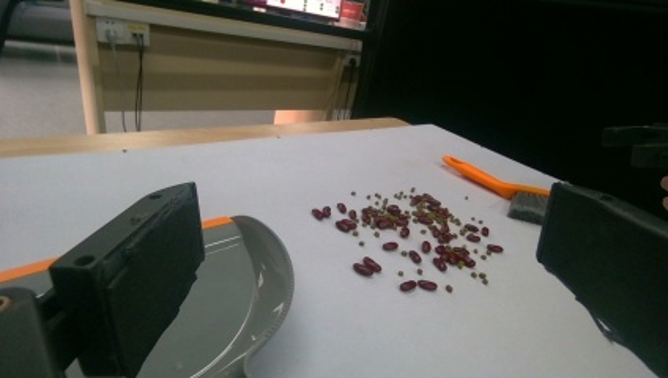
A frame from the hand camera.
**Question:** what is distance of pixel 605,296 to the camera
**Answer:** About 75 millimetres

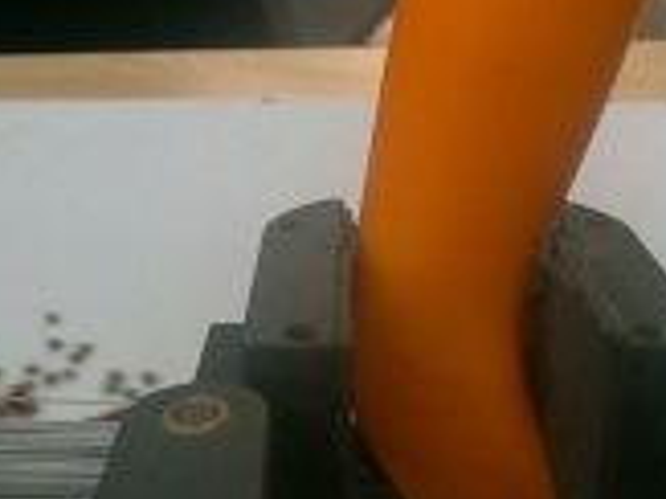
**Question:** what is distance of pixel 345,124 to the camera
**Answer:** About 430 millimetres

